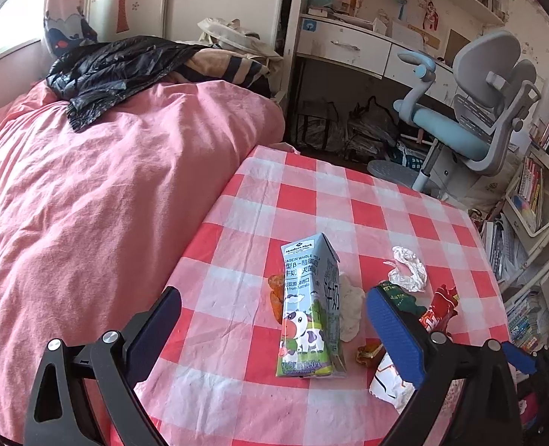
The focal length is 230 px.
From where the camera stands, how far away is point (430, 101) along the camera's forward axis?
2.793 feet

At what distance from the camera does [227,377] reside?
155 mm

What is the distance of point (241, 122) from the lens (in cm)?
42.1

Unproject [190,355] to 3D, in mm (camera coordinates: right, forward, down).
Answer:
(-70, 162, 111)

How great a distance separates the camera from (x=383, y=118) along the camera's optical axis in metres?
1.31

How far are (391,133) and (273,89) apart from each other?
88.2 cm

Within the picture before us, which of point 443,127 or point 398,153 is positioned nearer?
point 443,127

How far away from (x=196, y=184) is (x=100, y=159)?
154 millimetres

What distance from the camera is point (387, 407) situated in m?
0.14

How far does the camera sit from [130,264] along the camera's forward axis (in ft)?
0.61

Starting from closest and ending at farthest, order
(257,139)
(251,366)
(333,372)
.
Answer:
1. (333,372)
2. (251,366)
3. (257,139)

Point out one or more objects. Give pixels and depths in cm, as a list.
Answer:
- checked worktop [312, 190]: 34.8 cm
- milk carton [310, 310]: 15.4 cm

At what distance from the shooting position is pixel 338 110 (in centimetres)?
138.3

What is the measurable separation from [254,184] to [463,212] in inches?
17.72

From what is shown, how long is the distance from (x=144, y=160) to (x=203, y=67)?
0.40 meters

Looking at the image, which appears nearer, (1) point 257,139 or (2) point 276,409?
(2) point 276,409

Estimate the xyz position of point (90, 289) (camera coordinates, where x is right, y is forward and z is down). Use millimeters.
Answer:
(-161, 149, 58)

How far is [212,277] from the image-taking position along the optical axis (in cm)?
22.1
